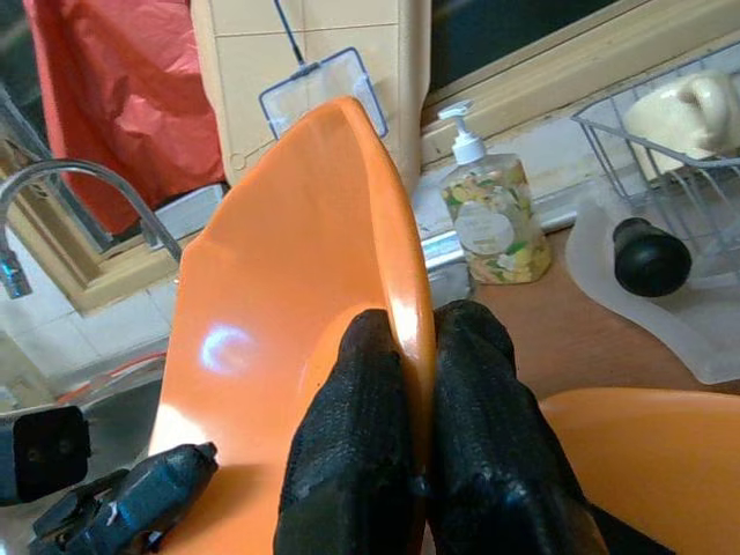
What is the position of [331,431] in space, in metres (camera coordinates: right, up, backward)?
(-0.005, -0.021, -0.062)

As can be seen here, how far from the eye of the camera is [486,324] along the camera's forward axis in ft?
0.275

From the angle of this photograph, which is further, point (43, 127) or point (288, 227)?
point (43, 127)

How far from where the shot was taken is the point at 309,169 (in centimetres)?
17.0

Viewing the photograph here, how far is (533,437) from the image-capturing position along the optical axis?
0.199 ft

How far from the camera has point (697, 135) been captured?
37.6 centimetres

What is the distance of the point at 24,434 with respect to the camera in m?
0.234

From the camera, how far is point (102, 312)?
82.0 centimetres

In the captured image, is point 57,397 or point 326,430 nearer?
point 326,430

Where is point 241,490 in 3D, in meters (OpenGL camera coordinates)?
(-0.057, -0.097, -0.206)

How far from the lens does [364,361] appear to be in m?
0.072

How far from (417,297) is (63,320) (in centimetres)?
96.5

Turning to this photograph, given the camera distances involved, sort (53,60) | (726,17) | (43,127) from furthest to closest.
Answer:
(43,127)
(53,60)
(726,17)

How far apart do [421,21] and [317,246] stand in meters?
0.444

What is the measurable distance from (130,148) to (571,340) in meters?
0.665

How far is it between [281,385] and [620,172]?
454 millimetres

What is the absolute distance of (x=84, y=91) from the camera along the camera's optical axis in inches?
26.44
